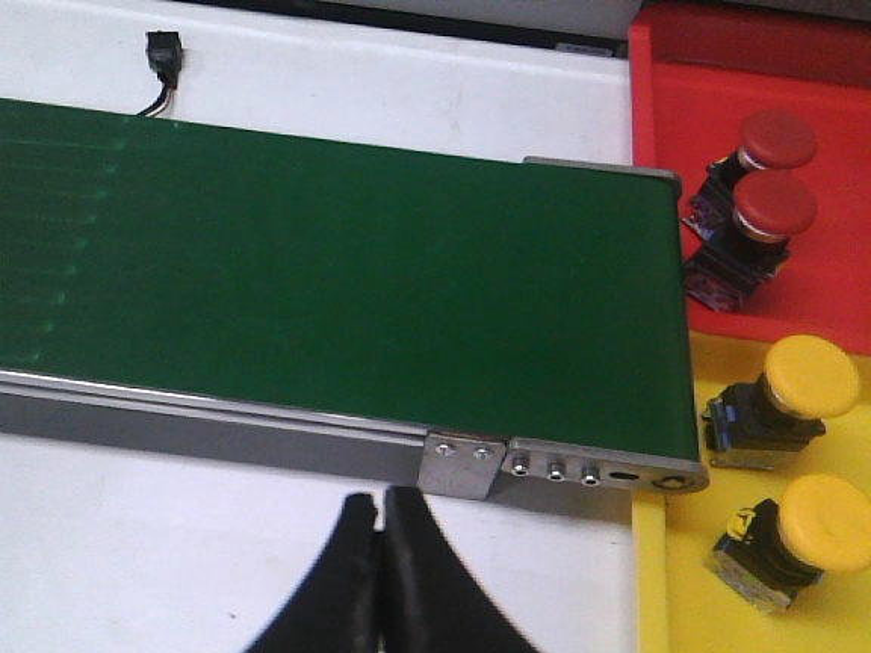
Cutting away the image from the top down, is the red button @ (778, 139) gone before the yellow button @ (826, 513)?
yes
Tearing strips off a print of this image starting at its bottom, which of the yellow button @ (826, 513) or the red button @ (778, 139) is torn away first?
the yellow button
